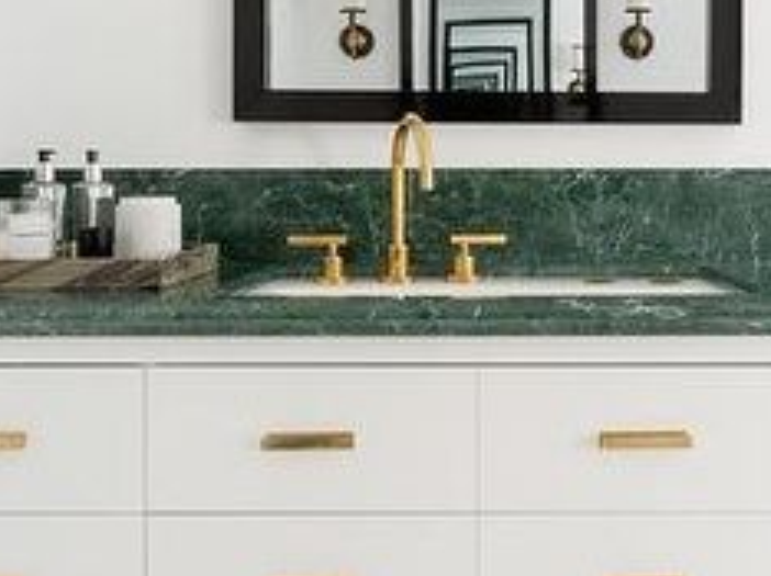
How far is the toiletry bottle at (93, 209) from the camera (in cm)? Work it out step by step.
Edges: (93, 149), (93, 257)
True span ≈ 17.2 cm
Apparent span = 257 − 149 = 108 px
Focal length ≈ 1190 px
Depth = focal length × true span ÷ apparent span = 1190 × 17.2 ÷ 108 = 189.5 cm
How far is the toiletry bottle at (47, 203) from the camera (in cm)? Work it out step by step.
Edges: (35, 154), (60, 250)
True span ≈ 15.5 cm
Apparent span = √((60 − 35)² + (250 − 154)²) = 99 px
Depth = focal length × true span ÷ apparent span = 1190 × 15.5 ÷ 99 = 186.3 cm
